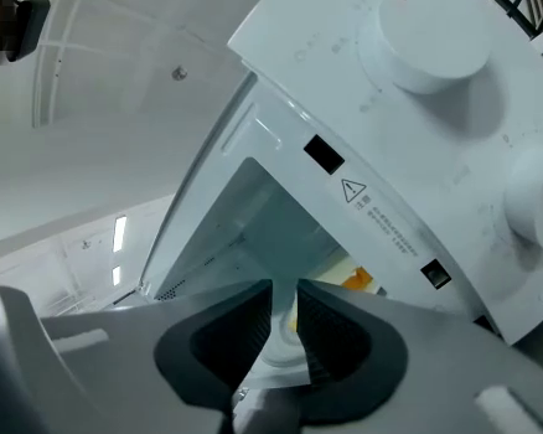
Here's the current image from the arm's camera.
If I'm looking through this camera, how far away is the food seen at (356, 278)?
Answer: approximately 0.181 m
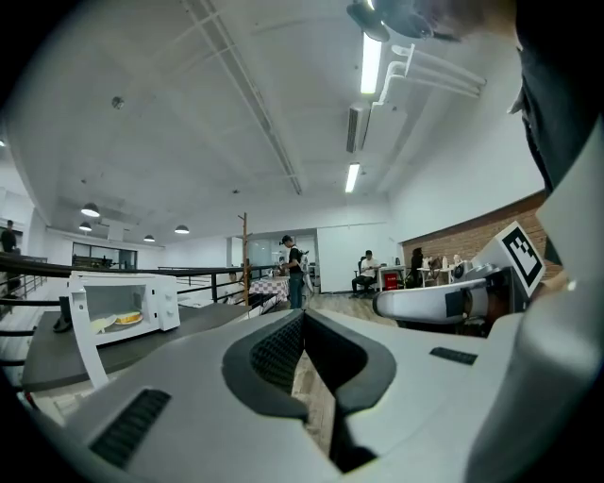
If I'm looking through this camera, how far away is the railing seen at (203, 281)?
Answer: approximately 4.600 m
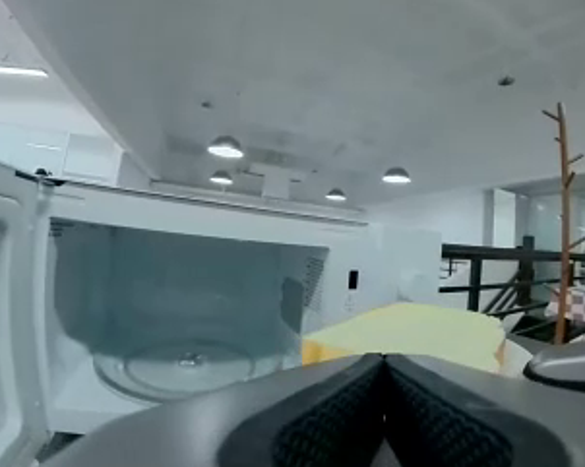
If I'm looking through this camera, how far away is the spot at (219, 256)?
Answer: approximately 0.546 m
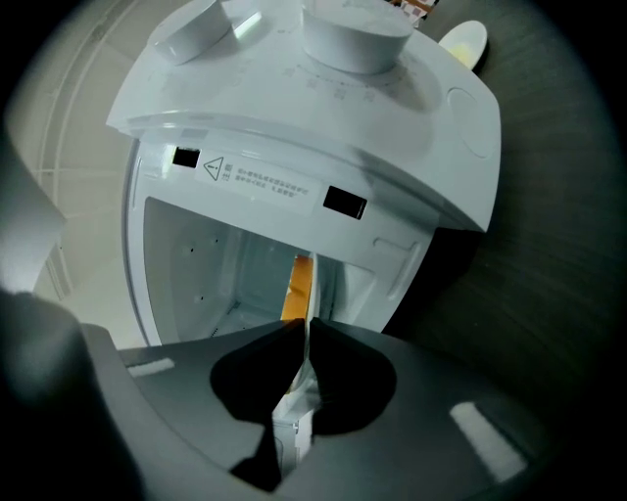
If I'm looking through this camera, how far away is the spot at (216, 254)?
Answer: approximately 0.253 m
